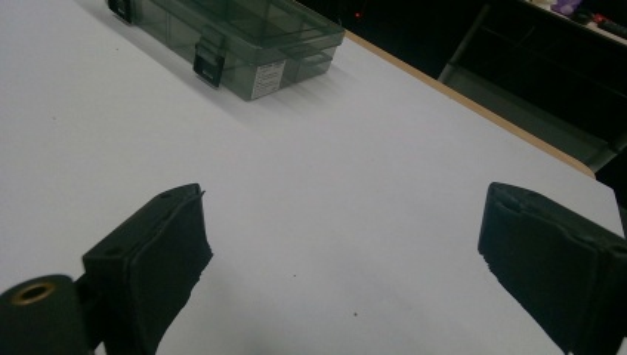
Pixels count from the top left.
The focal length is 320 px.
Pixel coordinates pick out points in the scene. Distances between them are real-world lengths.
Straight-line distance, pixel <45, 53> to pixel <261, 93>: 15 cm.
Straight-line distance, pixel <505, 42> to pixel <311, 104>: 159 cm.
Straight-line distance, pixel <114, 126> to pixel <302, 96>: 15 cm.
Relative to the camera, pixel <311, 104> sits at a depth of 29 cm.
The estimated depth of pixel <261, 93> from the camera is 27 cm.
